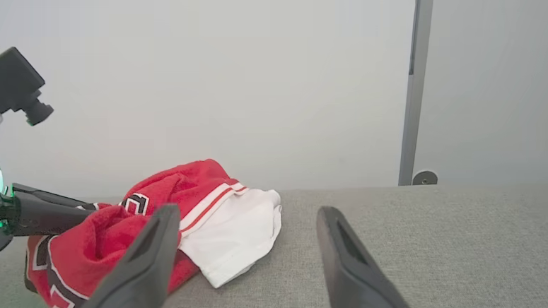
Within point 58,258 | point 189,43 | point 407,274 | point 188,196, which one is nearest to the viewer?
point 58,258

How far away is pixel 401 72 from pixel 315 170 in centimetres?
21.9

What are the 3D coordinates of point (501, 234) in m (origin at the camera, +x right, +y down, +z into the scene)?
(0.206, 0.074, 0.330)

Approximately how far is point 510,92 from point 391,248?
432 millimetres

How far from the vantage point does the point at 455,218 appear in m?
0.36

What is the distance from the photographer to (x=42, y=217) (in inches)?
9.92

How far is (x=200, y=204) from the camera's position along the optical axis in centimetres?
32.6

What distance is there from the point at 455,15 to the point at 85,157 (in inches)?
26.87

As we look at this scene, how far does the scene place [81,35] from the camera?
0.56 meters

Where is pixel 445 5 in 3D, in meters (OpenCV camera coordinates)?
(0.256, -0.223, 0.539)

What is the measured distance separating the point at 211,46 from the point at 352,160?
31.7 centimetres

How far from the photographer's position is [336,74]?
0.58m

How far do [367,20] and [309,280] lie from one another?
42.3cm

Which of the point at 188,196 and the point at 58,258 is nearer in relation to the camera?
the point at 58,258

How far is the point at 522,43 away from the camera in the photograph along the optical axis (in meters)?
0.56

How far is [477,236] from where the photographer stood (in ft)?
1.08

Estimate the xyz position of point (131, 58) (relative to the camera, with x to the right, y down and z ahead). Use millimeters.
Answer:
(-244, -162, 572)

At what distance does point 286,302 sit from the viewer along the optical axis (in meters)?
0.26

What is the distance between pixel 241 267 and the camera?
0.28 metres

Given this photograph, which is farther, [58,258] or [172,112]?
[172,112]

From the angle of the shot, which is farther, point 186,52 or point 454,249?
point 186,52

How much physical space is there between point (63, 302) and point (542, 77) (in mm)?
709

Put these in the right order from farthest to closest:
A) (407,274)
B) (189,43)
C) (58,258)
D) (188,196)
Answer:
(189,43)
(188,196)
(407,274)
(58,258)
